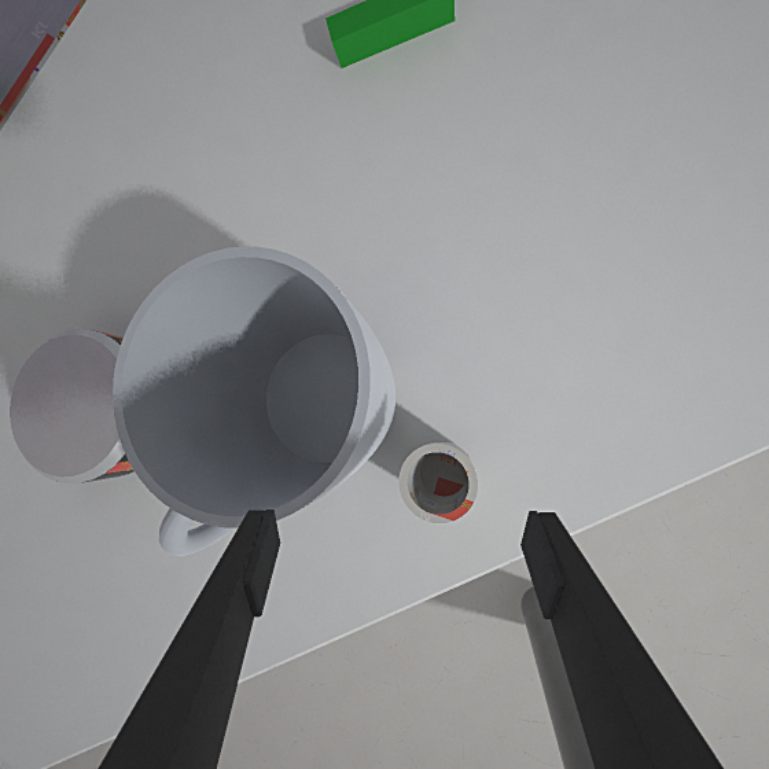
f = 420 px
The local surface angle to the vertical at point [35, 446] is 90°.
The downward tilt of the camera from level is 78°.
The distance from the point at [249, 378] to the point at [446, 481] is 11.6 cm.
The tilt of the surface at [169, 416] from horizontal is 88°.
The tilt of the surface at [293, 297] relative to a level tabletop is 86°.
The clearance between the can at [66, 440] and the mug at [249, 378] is 5.0 cm.
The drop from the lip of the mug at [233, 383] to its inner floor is 9.3 cm.
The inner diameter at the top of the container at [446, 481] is 2.6 cm.
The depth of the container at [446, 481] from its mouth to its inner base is 3.7 cm.
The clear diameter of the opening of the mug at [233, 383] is 8.7 cm.
